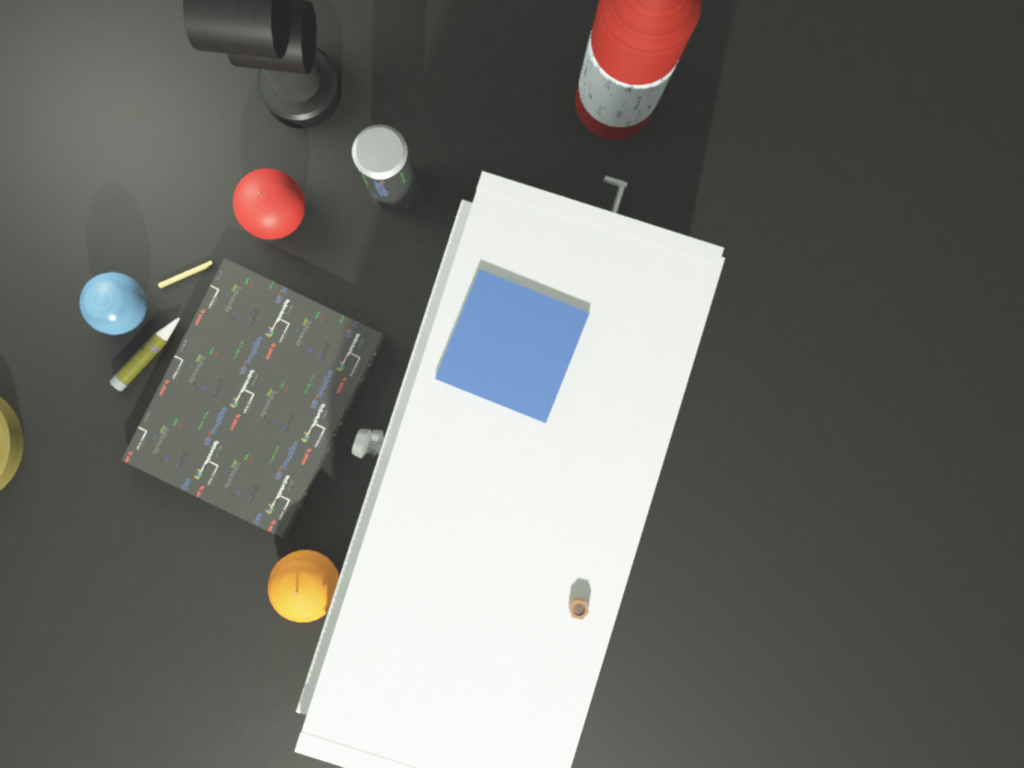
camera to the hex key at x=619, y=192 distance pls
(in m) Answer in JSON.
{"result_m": 1.004}

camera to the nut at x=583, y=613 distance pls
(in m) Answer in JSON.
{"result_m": 0.774}

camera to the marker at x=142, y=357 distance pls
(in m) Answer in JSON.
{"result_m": 0.972}

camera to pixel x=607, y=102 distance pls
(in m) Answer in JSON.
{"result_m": 0.917}

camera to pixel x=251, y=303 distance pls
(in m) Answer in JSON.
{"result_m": 0.971}

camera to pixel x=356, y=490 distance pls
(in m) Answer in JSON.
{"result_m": 0.984}

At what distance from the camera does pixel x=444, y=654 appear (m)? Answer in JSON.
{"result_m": 0.776}

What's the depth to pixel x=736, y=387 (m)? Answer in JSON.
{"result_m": 1.001}

